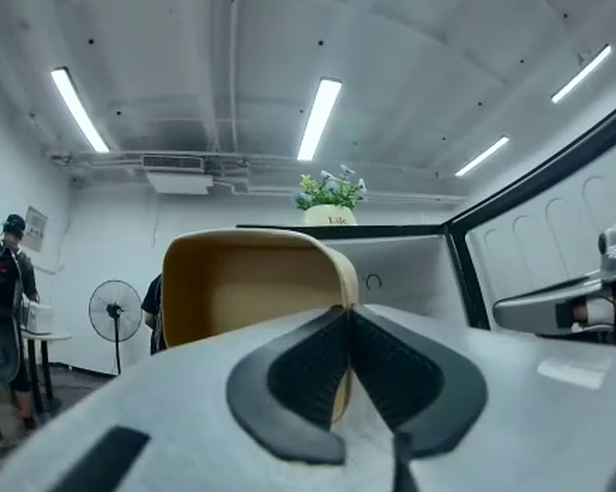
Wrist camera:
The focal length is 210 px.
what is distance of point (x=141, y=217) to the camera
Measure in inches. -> 118.3 inches.
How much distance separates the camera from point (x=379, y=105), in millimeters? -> Point (x=379, y=105) sits about 2539 millimeters away.
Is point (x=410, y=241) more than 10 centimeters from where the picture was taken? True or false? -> true
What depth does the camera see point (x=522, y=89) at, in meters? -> It's 1.880 meters away.
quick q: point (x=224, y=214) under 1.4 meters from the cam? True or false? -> false
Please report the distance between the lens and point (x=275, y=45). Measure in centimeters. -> About 166.7 centimeters from the camera.
